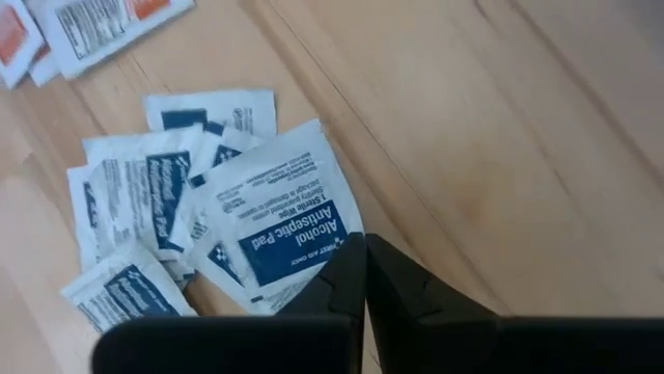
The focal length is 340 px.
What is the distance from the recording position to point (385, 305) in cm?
7.8

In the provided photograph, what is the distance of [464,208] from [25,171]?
0.18 meters

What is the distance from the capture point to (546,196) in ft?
0.34

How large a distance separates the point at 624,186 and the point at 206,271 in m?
0.14

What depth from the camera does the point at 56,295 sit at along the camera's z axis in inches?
5.72

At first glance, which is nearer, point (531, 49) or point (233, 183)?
point (531, 49)

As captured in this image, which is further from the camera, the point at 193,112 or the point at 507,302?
the point at 193,112

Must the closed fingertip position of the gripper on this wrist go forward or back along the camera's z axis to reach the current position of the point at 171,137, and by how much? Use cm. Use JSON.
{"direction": "forward", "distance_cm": 1.9}

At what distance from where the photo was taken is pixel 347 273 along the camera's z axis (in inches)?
2.98

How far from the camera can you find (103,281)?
13.2 centimetres

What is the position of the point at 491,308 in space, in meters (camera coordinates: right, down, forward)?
(0.051, 0.038, 0.108)

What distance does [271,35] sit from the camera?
12.2 cm

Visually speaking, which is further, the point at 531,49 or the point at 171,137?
the point at 171,137

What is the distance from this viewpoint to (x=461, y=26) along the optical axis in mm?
108

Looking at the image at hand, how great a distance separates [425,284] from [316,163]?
0.06 metres

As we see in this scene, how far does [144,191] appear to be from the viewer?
0.13 m

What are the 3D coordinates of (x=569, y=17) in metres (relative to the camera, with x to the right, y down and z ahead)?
(0.072, -0.052, 0.101)

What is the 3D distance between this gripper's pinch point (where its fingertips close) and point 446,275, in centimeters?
2.9

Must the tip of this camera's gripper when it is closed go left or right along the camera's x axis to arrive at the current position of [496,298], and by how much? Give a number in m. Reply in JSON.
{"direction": "right", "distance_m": 0.042}

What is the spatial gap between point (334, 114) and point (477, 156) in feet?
0.16

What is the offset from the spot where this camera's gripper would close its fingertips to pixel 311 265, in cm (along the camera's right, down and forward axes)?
(-1.8, 0.8, 0.9)

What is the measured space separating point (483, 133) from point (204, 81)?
0.334 ft

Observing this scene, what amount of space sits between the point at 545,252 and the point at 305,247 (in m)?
0.08

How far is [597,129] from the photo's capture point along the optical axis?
0.329 ft

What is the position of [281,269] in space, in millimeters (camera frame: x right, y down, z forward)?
(-18, 28, 120)
